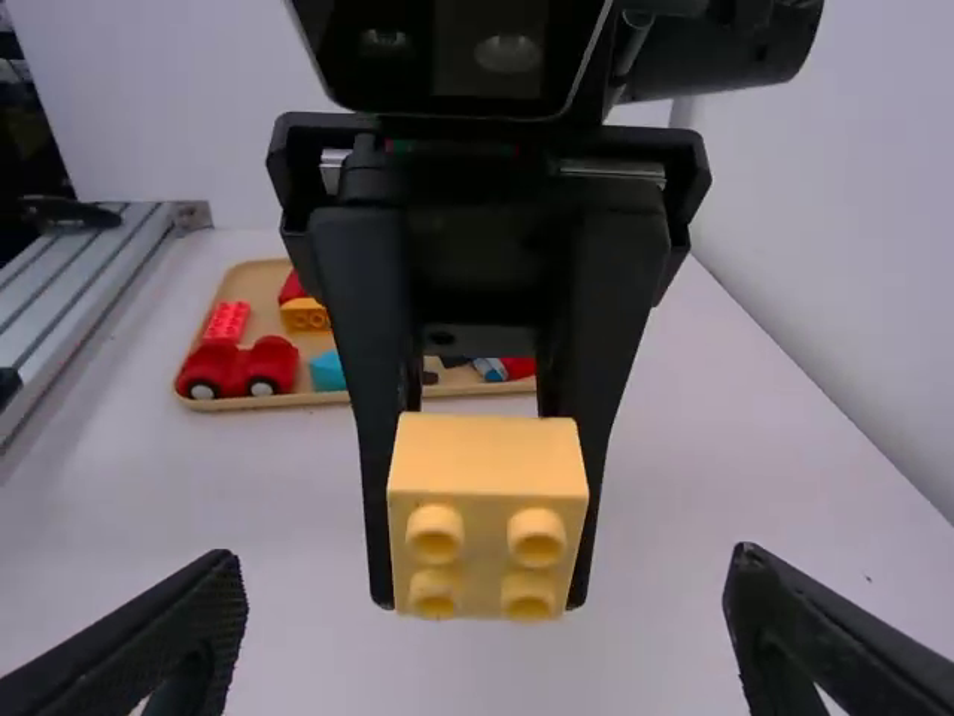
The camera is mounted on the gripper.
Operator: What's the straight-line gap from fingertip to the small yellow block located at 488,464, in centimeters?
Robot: 1.8
